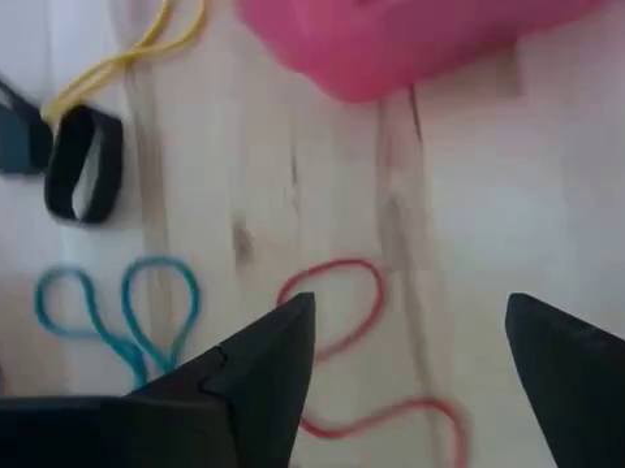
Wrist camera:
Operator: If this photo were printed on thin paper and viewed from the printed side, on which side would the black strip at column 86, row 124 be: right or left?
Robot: left
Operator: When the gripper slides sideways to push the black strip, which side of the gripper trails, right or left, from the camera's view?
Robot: right
